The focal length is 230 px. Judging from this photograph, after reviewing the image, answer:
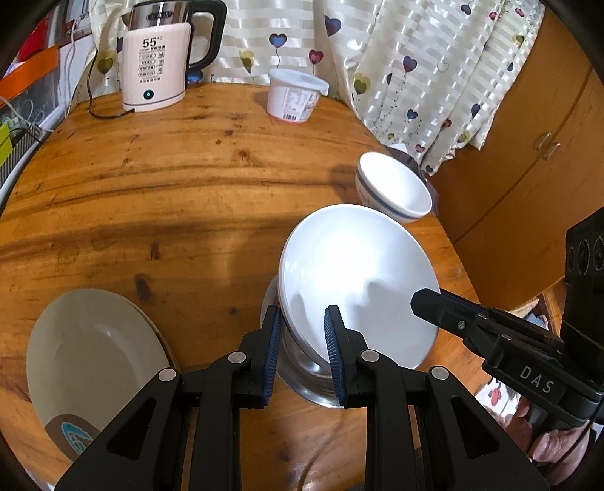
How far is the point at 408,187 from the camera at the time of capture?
0.305 m

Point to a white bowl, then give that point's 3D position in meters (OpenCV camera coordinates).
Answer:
(359,280), at (0.044, 0.020, 0.167)

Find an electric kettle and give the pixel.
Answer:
(158, 64)

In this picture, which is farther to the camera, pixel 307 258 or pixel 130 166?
pixel 130 166

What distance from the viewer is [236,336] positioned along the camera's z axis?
7.04 inches

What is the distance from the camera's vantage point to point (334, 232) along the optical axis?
0.154m

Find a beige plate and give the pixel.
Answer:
[90,355]

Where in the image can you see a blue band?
[382, 203]

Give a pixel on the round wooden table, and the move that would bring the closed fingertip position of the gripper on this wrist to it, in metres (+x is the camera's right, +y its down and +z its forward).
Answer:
[170, 196], offset (-0.148, -0.099, 0.099)

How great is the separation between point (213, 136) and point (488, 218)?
39.71 inches

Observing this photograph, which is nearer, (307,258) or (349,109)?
(307,258)

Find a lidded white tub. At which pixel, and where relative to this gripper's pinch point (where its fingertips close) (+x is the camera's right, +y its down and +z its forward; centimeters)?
(295,94), offset (-0.9, -31.4, 21.1)

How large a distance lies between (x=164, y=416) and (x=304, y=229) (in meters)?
0.119

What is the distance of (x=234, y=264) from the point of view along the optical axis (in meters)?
0.213

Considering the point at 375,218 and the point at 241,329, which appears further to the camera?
the point at 241,329

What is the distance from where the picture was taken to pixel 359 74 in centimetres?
55.4

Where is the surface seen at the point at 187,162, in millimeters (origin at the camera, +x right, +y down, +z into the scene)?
(-149, -120, 266)

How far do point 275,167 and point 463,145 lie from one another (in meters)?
0.897

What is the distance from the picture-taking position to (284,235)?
24.8 cm

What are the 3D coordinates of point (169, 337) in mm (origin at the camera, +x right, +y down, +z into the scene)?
(-107, 69, 160)

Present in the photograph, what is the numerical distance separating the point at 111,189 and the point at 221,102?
0.298m

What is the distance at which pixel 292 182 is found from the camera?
298 millimetres

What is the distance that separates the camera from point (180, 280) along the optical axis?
18.8cm
